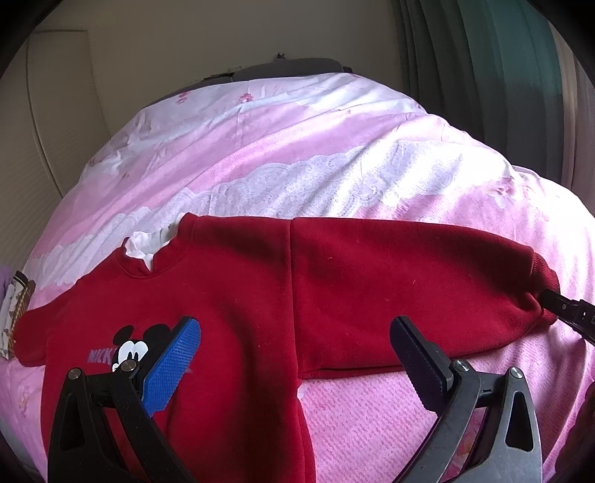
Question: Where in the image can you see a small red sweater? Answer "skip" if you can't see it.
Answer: column 231, row 297

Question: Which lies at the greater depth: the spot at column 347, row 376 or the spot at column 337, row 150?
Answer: The spot at column 337, row 150.

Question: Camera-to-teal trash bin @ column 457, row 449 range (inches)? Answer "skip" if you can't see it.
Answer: skip

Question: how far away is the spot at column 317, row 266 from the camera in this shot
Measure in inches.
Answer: About 8 in.

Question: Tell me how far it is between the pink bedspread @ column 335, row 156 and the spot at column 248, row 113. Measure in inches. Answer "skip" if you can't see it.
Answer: About 11 in.

